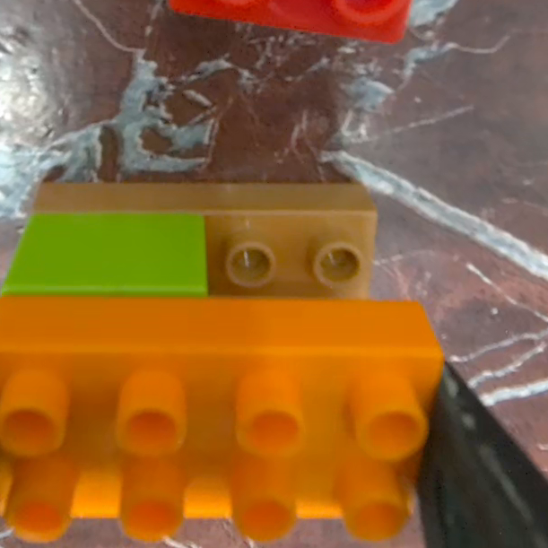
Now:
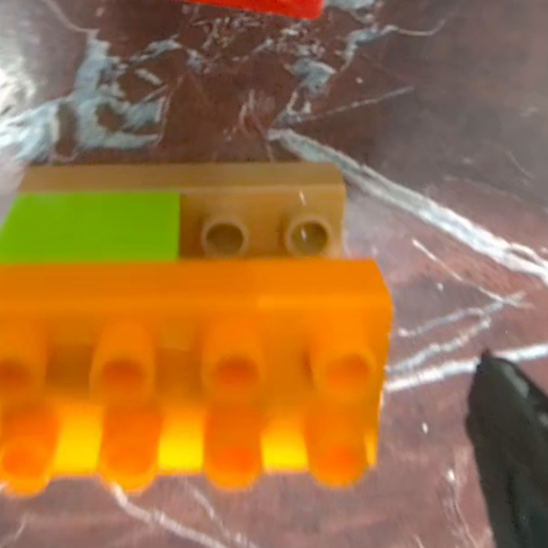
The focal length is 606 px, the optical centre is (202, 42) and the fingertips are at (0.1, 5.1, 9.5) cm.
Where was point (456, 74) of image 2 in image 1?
[518, 93]
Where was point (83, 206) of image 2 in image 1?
[100, 229]
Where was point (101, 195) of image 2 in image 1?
[118, 217]
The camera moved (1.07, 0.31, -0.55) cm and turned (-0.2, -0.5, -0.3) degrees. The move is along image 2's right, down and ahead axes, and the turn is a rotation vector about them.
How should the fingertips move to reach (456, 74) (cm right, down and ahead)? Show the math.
In image 1: (518, 93)
Lens distortion: small
Without the rotation = (518, 93) rotated by (0.2, 0.5, 0.3) degrees = (524, 93)
Disparity in x = 524 − 456 = 68 px
Pixels from centre = 524 − 202 = 322 px
Depth = (focal length × move right − pixels from centre × move ahead) / disparity = (606 × 1.07 − 322 × (-0.55)) / 68 = (648.42 − (-177.1)) / 68 = 825.52 / 68 = 12.1 cm
Right of the camera = (x − centre x) × depth / focal length = (456 − 202) × 12.1 / 606 = 5.1 cm
Down from the camera = (y − centre y) × depth / focal length = (74 − 42) × 12.1 / 606 = 0.6 cm
From the fingertips = (right, down, depth) − fingertips = (5.1, 0.6, 12.1) − (0.1, 5.1, 9.5) = (5.0, -4.5, 2.6) cm
Between the fingers? no
